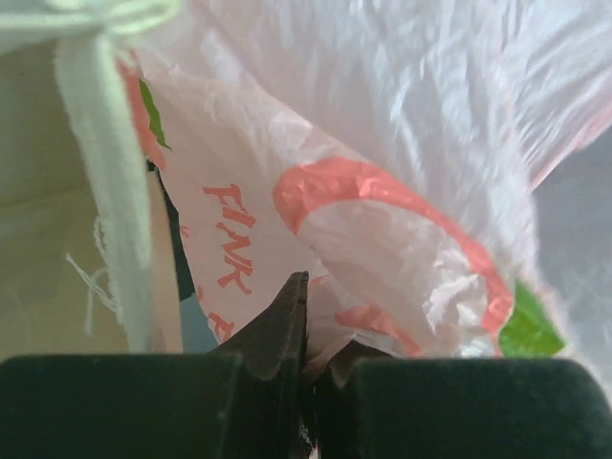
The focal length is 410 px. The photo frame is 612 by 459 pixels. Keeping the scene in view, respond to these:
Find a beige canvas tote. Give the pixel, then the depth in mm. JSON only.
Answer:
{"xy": [3, 259], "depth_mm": 281}

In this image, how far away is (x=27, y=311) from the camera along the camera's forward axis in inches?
9.10

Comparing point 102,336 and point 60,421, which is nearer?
point 60,421

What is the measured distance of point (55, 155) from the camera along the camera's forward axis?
275 mm

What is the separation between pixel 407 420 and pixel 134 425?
2.0cm

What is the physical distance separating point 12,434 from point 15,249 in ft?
1.034

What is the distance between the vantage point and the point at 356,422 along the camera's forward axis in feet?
0.109

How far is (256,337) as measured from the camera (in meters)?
0.088

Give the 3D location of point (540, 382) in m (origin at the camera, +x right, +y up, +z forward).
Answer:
(0.019, -0.012, 0.032)

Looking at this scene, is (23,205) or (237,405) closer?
(237,405)

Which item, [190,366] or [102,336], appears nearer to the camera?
[190,366]

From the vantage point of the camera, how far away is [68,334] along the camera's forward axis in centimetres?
21.9

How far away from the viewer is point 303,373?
84mm

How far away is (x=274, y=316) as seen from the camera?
0.100m

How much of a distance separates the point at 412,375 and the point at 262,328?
0.063 metres

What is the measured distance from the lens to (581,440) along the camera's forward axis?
29mm

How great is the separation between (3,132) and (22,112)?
0.017 m

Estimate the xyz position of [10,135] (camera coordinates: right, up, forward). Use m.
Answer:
(-0.181, 0.058, 0.256)
